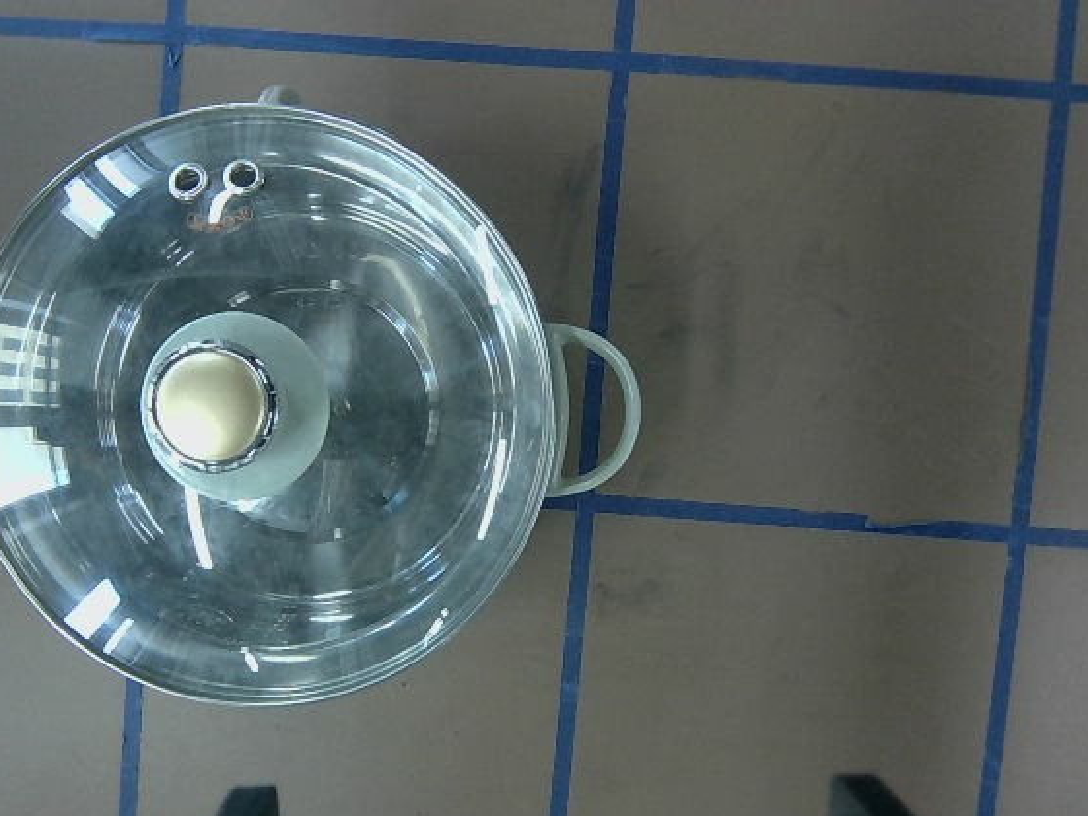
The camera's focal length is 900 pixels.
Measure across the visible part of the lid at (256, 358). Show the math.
Real span ≈ 24.0 cm
Opposite edges: (256, 105), (256, 702)
Span in pixels = 702 − 105 = 597 px
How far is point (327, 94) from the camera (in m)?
0.486
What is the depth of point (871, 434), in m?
0.487
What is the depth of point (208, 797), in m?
0.509
